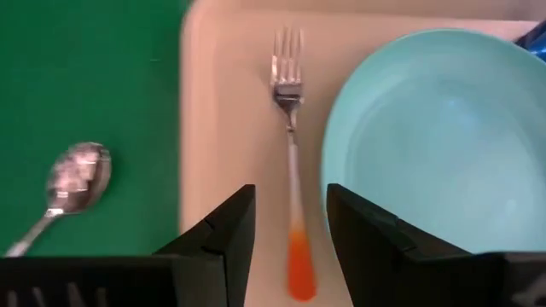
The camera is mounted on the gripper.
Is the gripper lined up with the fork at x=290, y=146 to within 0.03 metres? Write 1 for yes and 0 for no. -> 1
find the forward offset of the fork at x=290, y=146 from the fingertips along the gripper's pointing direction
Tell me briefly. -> It's 0.103 metres.
